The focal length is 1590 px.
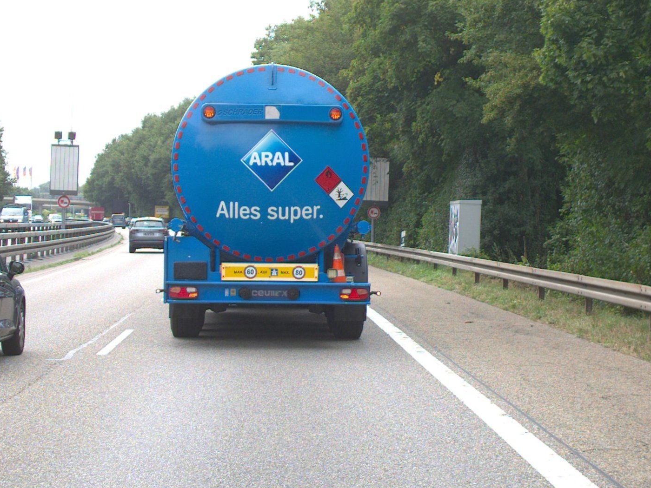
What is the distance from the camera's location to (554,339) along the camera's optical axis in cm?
2093

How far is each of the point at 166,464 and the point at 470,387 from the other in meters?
5.50

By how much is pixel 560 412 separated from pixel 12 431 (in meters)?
4.46

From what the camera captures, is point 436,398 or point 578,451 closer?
point 578,451

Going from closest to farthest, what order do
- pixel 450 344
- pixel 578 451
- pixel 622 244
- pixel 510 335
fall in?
pixel 578 451 → pixel 450 344 → pixel 510 335 → pixel 622 244

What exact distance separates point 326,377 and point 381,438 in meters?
4.48

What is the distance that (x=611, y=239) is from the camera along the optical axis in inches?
1445

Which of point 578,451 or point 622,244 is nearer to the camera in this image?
point 578,451

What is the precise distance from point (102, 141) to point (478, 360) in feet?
190

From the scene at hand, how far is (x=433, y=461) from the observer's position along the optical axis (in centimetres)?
1021

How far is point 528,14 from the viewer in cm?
3464

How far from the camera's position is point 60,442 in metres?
10.7

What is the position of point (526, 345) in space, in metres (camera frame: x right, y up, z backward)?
(2.52, -1.27, -20.02)

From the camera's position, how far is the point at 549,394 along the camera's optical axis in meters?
14.3

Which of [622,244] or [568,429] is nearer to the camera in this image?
[568,429]

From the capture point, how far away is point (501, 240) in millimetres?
48816

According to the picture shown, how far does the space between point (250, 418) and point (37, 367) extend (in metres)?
4.68

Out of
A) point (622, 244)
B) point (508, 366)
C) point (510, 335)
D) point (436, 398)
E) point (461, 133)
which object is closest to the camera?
point (436, 398)

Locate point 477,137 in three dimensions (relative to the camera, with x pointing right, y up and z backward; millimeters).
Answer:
(4657, 3234, -48736)

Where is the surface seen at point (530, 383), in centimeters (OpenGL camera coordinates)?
(197, -133, -1532)

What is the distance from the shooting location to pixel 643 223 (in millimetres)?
35847

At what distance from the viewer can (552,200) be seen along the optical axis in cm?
4996

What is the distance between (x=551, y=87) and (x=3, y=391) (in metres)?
21.4
